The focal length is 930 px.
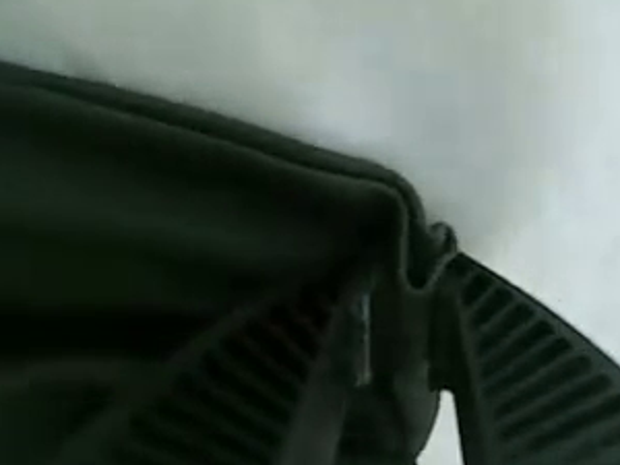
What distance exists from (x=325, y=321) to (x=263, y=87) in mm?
33

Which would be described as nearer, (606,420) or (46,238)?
(606,420)

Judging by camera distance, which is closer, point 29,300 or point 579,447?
point 579,447

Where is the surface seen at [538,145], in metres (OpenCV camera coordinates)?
(0.032, -0.012, 0.127)

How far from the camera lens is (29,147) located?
5.05 inches

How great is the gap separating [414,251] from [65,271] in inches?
1.89

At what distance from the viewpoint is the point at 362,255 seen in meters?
0.132

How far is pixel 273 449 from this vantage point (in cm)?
9.6

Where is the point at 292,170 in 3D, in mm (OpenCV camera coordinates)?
(-2, -8, 129)

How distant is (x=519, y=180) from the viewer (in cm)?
13.1

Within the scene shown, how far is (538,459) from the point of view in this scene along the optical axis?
0.301ft

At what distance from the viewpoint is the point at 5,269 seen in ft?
0.444

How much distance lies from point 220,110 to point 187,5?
15 millimetres

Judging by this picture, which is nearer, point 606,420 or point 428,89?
point 606,420

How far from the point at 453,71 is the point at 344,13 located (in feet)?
0.054

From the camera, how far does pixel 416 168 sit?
131 mm

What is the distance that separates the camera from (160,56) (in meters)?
0.126

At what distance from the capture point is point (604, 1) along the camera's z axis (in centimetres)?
11.3

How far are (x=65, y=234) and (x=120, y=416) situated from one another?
0.132 feet

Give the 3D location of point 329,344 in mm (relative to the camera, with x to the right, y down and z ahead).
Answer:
(2, 13, 115)
